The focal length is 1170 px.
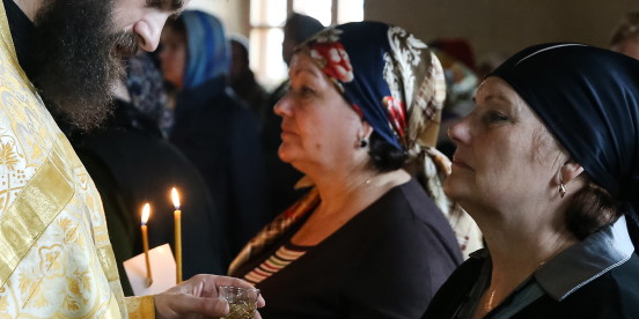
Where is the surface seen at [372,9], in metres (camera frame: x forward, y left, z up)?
(11.38, -0.51, 1.45)

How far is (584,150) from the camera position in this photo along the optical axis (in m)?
2.11

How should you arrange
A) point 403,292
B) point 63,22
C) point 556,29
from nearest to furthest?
point 63,22 < point 403,292 < point 556,29

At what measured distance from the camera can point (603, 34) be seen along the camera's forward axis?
9.77 meters

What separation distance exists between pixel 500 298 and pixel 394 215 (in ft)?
2.01

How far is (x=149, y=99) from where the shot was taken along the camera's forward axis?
3888mm

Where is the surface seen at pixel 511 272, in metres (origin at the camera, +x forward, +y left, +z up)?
(2.21, -0.36, -0.21)

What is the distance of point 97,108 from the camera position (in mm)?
2145

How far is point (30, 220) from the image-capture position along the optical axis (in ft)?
5.43

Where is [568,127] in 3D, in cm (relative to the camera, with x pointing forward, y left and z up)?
(212, -45, 6)

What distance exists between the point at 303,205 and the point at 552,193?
3.55ft

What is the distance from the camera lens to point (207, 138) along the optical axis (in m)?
5.51

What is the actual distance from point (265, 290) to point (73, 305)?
3.94 feet

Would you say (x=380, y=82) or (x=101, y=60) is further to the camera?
(x=380, y=82)

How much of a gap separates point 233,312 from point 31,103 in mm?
536

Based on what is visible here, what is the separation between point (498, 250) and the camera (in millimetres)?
2254

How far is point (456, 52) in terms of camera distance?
356 inches

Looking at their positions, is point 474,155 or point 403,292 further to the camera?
point 403,292

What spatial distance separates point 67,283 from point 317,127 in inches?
55.7

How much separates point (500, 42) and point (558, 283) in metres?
8.87

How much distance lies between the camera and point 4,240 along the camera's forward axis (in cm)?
162

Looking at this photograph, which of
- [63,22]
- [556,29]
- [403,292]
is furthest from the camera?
[556,29]
